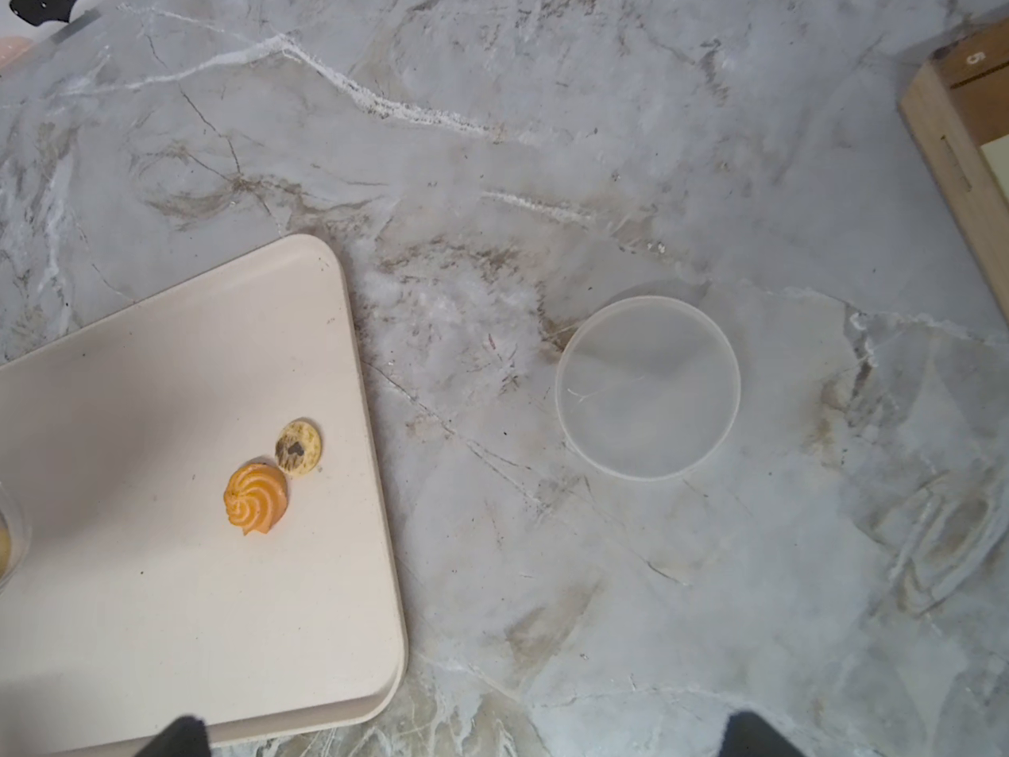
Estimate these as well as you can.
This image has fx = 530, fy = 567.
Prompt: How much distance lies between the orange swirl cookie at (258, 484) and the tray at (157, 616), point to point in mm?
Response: Somewhere around 109 millimetres.

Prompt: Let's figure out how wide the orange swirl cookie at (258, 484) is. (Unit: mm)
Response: I'd estimate 40 millimetres.

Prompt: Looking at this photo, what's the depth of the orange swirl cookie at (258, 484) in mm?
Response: Approximately 319 millimetres.

